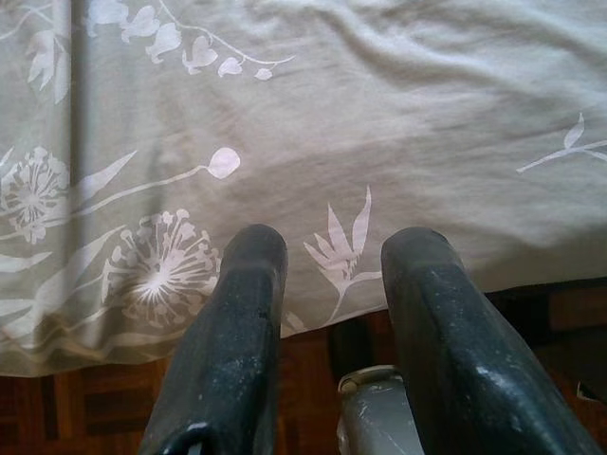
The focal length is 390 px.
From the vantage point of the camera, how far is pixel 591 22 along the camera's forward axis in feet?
0.787

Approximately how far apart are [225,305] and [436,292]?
0.123 feet

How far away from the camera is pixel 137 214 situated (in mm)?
260

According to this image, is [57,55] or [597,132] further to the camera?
[57,55]

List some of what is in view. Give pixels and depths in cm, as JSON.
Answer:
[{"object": "wooden floor", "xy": [304, 371], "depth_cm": 70.0}]

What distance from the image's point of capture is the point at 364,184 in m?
0.249

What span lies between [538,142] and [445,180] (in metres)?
0.063

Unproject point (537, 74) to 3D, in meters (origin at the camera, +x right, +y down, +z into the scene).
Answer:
(0.150, -0.097, 0.241)

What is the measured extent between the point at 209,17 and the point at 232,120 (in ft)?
0.251

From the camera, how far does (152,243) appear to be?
26.0 cm

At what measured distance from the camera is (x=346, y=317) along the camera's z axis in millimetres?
280

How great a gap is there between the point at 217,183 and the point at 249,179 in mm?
22

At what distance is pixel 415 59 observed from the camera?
250mm

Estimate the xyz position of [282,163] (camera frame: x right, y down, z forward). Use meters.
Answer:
(-0.013, -0.041, 0.253)

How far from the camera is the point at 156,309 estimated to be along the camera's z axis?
0.269 metres

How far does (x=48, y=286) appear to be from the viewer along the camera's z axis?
260mm
